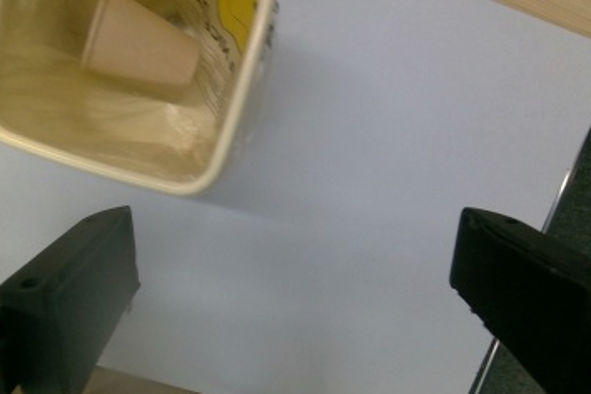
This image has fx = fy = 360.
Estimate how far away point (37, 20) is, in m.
0.239
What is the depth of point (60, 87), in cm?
28.8
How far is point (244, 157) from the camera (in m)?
0.378
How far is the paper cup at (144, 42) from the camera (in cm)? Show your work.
Physical size ≈ 8.3 cm
Edge pixels: (91, 29), (198, 56)
Apparent size = sqrt((198 - 91)^2 + (56 - 29)^2) = 110 px
Distance = focal length * physical size / apparent size = 360 * 8.3 / 110 = 27.2 cm
